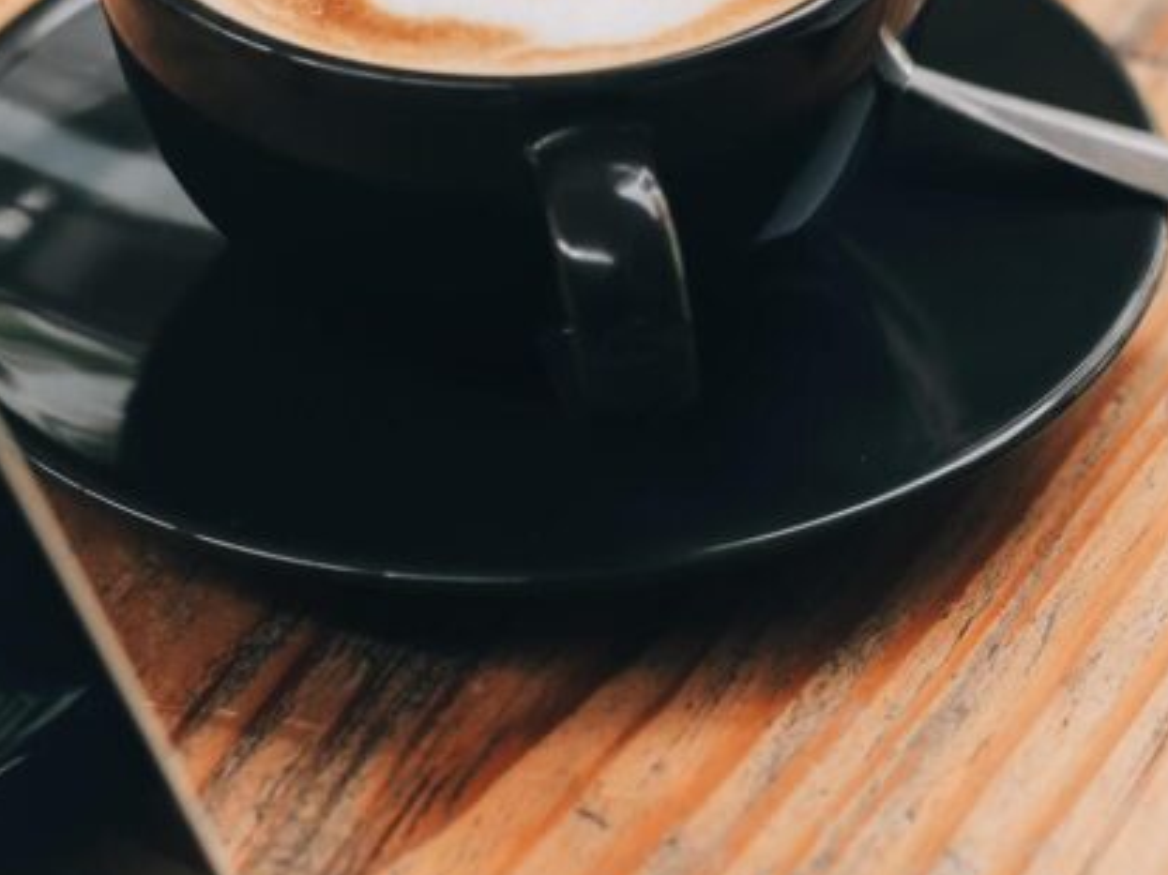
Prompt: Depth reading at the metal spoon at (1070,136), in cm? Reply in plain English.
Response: The scene depth at the metal spoon at (1070,136) is 54.2 cm.

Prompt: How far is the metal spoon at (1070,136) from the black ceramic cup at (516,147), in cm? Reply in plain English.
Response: distance from the metal spoon at (1070,136) to the black ceramic cup at (516,147) is roughly 8.5 cm

